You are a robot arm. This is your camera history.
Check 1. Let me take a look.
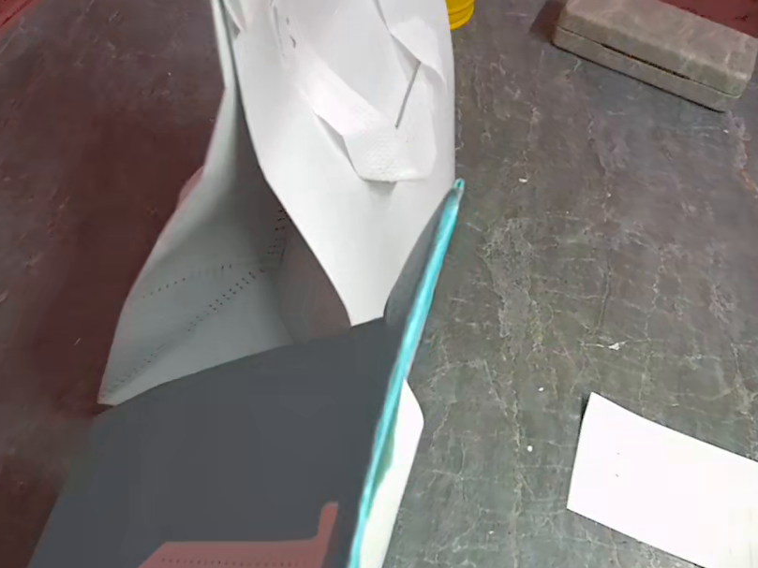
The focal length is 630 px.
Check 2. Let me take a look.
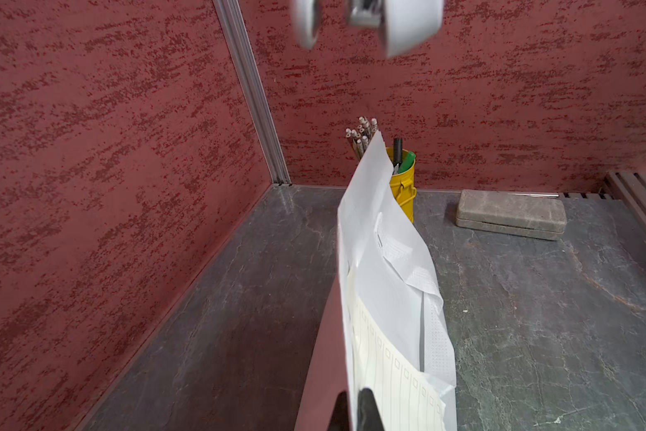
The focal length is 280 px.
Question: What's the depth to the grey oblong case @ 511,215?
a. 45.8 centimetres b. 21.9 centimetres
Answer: a

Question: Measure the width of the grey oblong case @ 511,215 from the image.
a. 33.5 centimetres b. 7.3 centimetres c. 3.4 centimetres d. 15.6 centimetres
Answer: b

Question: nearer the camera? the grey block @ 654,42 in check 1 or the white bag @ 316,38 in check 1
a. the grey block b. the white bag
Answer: b

